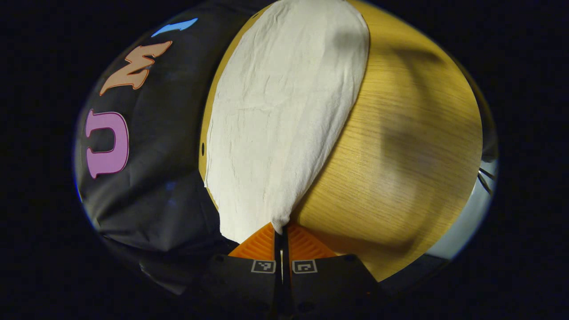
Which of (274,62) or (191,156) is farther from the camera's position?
(191,156)

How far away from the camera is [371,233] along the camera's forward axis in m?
0.073

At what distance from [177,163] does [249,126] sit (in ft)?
1.595

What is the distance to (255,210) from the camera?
0.566ft

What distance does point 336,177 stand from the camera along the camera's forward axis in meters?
0.094

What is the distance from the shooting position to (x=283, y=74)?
4.73 inches

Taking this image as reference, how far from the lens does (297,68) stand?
4.18 inches

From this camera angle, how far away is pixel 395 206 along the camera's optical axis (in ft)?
0.207

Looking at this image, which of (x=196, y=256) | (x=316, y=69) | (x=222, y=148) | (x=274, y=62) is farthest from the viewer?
(x=196, y=256)

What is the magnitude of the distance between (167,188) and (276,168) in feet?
1.825

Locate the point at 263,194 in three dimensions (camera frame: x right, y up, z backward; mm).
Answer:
(-23, -40, -157)

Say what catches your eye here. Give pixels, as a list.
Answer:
- black cloth wall (155,186)

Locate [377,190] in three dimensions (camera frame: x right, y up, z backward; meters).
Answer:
(0.058, -0.020, -0.073)

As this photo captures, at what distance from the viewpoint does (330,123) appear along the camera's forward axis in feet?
0.292

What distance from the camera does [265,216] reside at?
15.8 cm

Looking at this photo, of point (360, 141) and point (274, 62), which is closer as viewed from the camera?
point (360, 141)

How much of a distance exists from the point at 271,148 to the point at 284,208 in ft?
0.218
